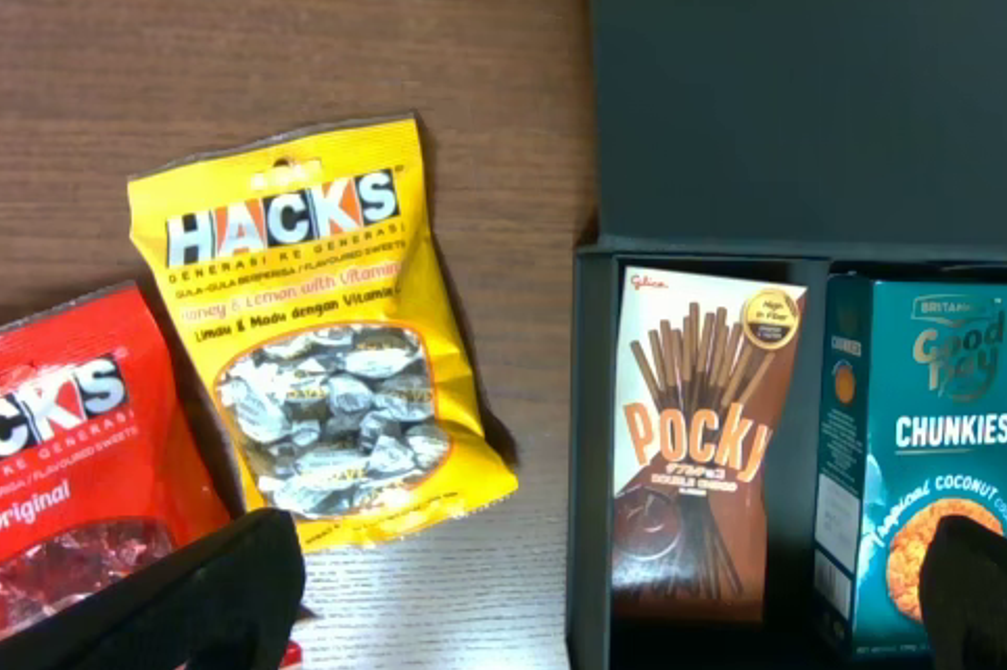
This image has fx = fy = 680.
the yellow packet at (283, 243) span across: 9.6 cm
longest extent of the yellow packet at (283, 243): 16.6 cm
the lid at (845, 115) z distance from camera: 24.6 cm
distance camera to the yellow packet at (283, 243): 25.8 cm
